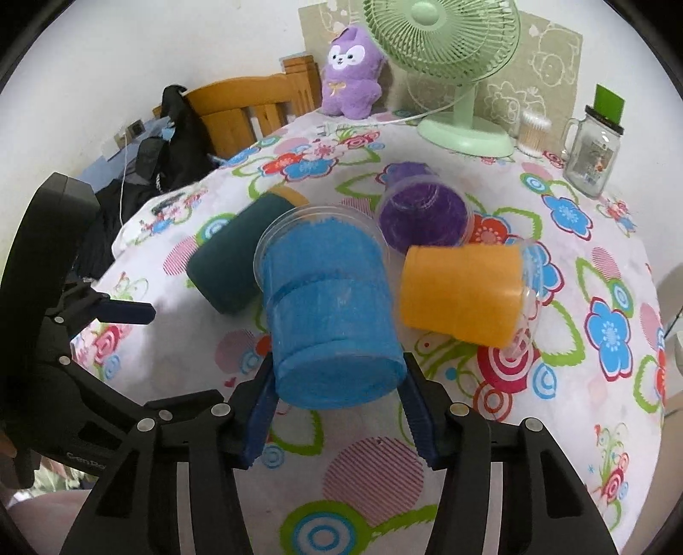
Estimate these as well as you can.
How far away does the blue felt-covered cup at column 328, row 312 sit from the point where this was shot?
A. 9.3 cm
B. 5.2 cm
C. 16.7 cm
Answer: A
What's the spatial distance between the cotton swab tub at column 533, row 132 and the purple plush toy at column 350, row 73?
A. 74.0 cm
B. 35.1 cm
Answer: B
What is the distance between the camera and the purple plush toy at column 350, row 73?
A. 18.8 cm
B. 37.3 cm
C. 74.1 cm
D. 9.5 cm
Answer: B
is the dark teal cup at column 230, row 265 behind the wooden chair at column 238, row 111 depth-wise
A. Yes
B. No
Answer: B
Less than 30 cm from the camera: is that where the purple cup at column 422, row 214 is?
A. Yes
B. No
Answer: A
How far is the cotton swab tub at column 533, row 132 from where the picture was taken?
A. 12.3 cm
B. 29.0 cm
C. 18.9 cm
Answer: B
